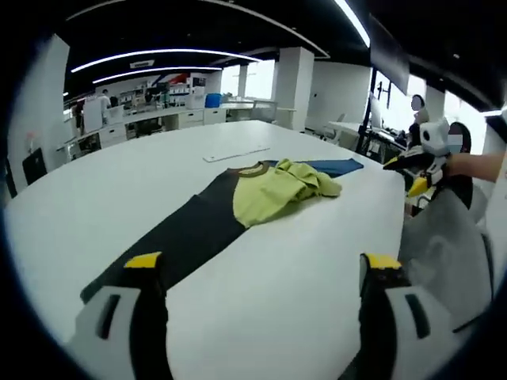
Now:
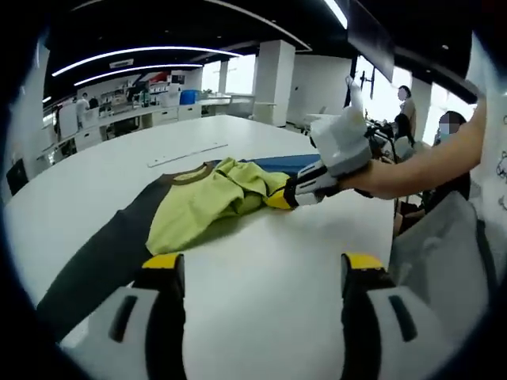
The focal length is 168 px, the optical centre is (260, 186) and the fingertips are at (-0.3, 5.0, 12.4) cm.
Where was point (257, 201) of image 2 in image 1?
[310, 191]
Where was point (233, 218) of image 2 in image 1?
[295, 202]
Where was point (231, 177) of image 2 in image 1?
[292, 173]
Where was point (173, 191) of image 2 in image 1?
[242, 181]
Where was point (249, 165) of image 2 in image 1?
[303, 165]
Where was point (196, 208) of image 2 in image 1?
[271, 193]
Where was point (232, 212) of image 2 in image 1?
[296, 198]
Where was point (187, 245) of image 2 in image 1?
[270, 218]
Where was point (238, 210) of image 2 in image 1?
[299, 197]
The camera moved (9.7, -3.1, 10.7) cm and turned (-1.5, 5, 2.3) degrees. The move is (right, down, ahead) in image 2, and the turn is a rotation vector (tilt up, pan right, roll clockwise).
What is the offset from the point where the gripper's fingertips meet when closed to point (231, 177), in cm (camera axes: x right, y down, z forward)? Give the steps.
Match in image 1: (292, 173)
Lens distortion: small
With the camera's turn undone = (292, 173) rotated by (1.5, -5, -2.3) degrees = (276, 168)
Parallax in x = 276 − 231 = 45 px
Pixels from centre = 276 − 260 = 16 px
Depth = (focal length × move right − pixels from centre × move ahead) ÷ parallax = (168 × 9.7 − 16 × 10.7) ÷ 45 = (1629.6 − 171.2) ÷ 45 = 1458.4 ÷ 45 = 32.4 cm
Right of the camera = (x − centre x) × depth ÷ focal length = (231 − 260) × 32.4 ÷ 168 = -5.6 cm
Down from the camera = (y − centre y) × depth ÷ focal length = (177 − 186) × 32.4 ÷ 168 = -1.7 cm
From the fingertips = (right, down, depth) − fingertips = (-5.6, -1.7, 32.4) − (-0.3, 5.0, 12.4) = (-5.3, -6.7, 20.0) cm
Between the fingers? no
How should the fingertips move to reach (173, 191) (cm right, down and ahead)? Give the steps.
Match in image 1: (242, 181)
Lens distortion: too large to triangulate
Depth by eye ≈ 31.4 cm
Right of the camera ≈ -18.0 cm
Down from the camera ≈ 1.0 cm
From the fingertips = (right, down, depth) − fingertips = (-18.0, 1.0, 31.4) − (-0.3, 5.0, 12.4) = (-17.7, -4.0, 19.0) cm
Between the fingers? no
